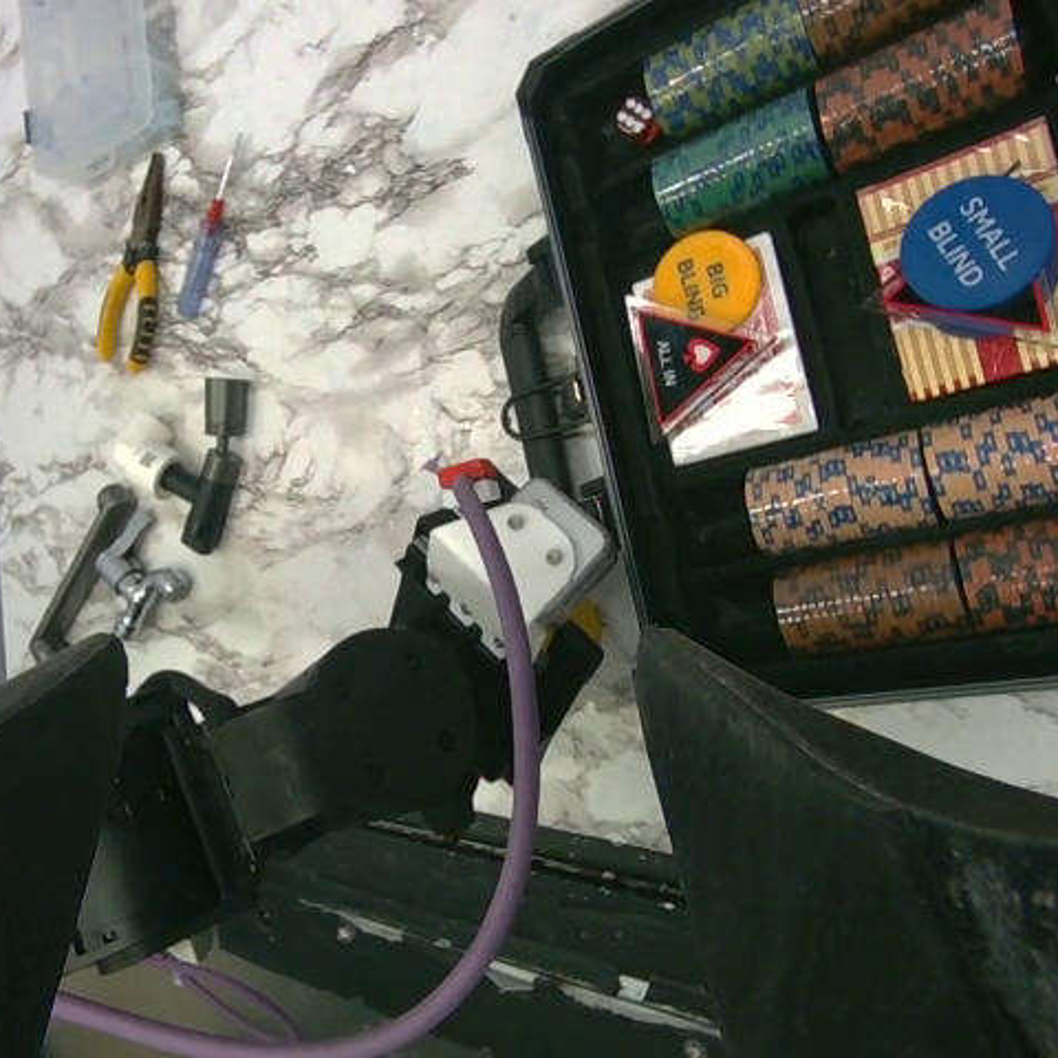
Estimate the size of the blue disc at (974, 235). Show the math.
Actual size ≈ 4.9 cm
Endpoints: (951, 185), (1006, 303)
Size in the image = √((1006 - 951)² + (303 - 185)²) = 130 px
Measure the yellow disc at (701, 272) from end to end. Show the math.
Actual size ≈ 4.9 cm
Endpoints: (665, 254), (760, 301)
Size in the image = √((760 - 665)² + (301 - 254)²) = 106 px
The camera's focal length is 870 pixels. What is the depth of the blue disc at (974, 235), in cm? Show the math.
Distance from the camera = focal length · actual size / size in the image = 870 · 4.9 / 130 = 32.8 cm
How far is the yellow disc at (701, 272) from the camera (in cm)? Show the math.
Distance from the camera = focal length · actual size / size in the image = 870 · 4.9 / 106 = 40.2 cm
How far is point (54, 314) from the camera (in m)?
0.745
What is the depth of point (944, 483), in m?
0.326
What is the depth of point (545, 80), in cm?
41.0
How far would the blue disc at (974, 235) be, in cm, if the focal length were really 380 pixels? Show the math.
Distance from the camera = focal length · actual size / size in the image = 380 · 4.9 / 130 = 14.3 cm
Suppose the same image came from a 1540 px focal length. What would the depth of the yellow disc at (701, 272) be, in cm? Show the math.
Distance from the camera = focal length · actual size / size in the image = 1540 · 4.9 / 106 = 71.2 cm
